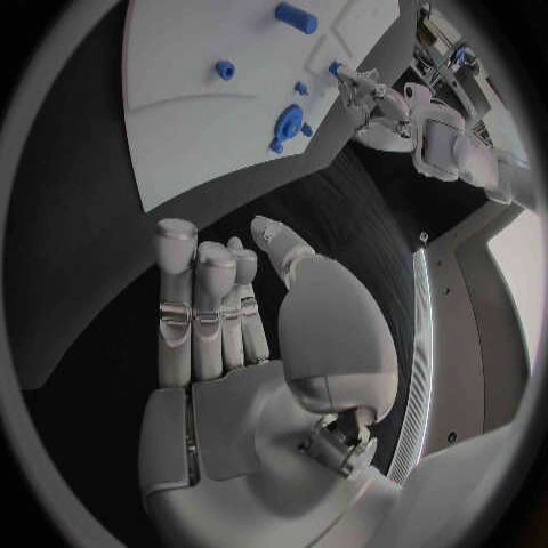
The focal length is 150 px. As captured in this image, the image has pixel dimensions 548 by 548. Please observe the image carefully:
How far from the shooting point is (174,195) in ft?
0.56

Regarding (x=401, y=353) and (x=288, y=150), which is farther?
(x=401, y=353)

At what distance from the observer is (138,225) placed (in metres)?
0.16

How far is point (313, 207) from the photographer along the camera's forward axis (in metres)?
1.08

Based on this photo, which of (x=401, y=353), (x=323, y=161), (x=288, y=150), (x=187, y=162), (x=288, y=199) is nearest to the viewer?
(x=187, y=162)

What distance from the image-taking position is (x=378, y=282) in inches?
49.64

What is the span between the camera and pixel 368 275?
119.6 centimetres

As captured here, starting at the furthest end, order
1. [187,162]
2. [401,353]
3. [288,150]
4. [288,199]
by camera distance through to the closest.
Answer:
[401,353] > [288,199] > [288,150] > [187,162]

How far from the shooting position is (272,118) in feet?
0.62

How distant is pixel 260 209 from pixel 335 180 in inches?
39.17

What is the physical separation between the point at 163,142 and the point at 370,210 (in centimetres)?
207.8

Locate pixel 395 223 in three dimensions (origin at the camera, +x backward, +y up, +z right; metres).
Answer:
(-2.064, 0.686, 2.159)

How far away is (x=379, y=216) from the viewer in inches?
67.76

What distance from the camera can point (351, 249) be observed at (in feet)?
3.81

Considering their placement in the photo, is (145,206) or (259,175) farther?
(259,175)

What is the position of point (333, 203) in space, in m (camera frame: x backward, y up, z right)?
(-1.228, 0.487, 0.562)

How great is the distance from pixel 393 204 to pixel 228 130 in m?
3.08

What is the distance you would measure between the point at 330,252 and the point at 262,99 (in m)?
0.97

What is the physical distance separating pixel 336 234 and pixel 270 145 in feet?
3.34

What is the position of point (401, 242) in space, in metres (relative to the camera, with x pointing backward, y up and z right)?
(-1.977, 0.405, 2.179)

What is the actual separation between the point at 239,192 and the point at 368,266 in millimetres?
1336

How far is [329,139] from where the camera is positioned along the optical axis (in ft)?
1.40

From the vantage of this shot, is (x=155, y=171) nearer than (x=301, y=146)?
Yes
